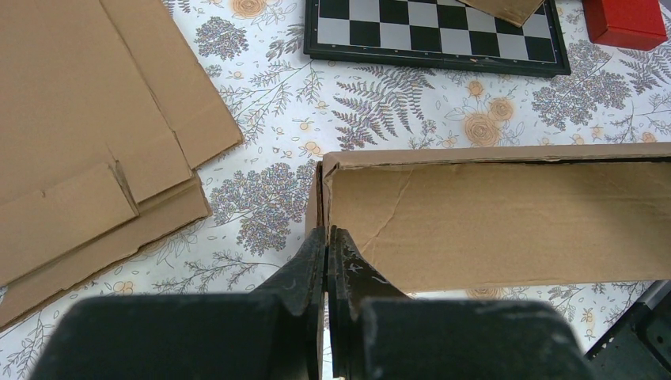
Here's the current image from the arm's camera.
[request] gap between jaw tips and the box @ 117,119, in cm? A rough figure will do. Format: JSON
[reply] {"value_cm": 30}
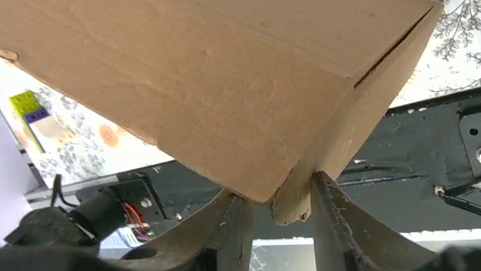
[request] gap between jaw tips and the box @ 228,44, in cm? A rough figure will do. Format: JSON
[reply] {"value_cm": 5}
